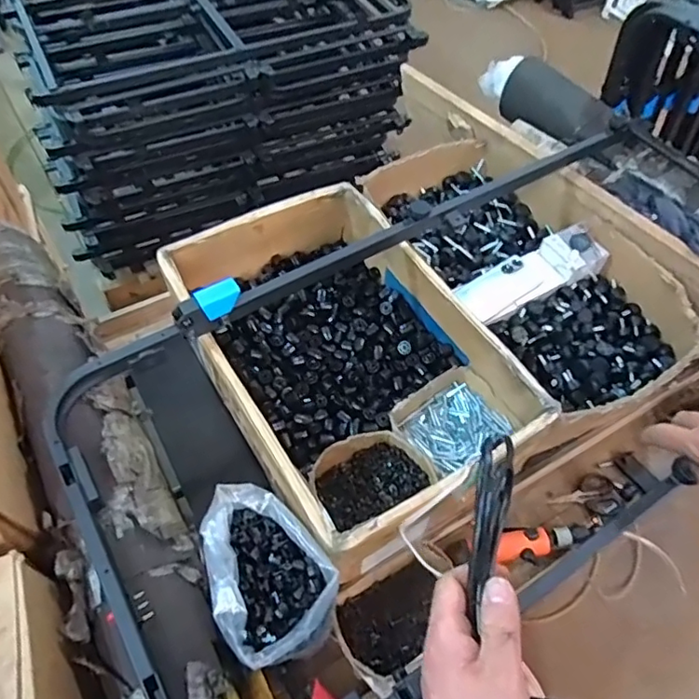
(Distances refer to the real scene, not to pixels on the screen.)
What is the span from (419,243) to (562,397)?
0.381 m

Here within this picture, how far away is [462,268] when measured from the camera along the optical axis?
105.2cm

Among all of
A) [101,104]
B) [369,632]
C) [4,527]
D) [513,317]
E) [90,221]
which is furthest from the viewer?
[90,221]

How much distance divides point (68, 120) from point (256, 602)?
1.220 meters

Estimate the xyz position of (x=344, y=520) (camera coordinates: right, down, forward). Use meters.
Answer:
(-0.007, 0.233, 0.770)

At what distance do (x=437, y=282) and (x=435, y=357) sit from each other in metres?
0.122

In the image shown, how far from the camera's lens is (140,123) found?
1476 millimetres

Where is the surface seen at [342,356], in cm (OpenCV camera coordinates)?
(-1.1, 1.1, 91.1)

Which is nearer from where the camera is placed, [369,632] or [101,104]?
[369,632]

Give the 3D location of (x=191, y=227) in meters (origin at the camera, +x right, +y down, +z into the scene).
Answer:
(-0.526, -0.405, 1.883)

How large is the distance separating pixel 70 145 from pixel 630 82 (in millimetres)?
1287

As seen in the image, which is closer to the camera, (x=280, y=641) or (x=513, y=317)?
(x=280, y=641)

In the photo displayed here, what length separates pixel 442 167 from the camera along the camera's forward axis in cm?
113.3

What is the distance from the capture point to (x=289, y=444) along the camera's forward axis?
821 mm

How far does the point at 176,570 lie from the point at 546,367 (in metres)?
0.620

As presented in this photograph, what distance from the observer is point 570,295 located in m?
0.973

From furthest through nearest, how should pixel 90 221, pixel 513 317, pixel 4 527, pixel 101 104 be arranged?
1. pixel 90 221
2. pixel 101 104
3. pixel 513 317
4. pixel 4 527

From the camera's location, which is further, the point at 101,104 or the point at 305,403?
the point at 101,104

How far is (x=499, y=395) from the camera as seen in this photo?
2.703ft

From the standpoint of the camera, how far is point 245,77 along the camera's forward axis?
4.939 ft

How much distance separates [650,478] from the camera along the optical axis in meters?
0.897

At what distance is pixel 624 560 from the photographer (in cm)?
139.4

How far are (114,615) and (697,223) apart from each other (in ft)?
3.225
